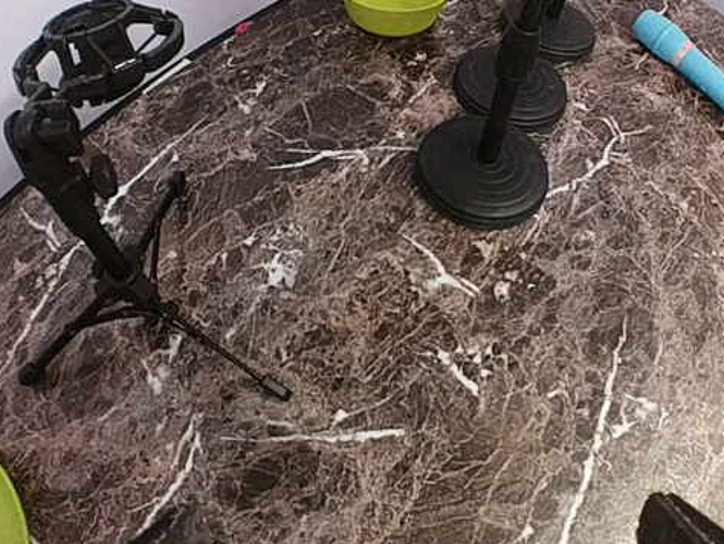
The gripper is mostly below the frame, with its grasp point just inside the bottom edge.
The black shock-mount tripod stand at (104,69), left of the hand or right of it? left
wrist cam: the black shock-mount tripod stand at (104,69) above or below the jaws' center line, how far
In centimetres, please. 8.5 up
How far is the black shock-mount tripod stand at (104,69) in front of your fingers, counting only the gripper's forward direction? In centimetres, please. 16.3
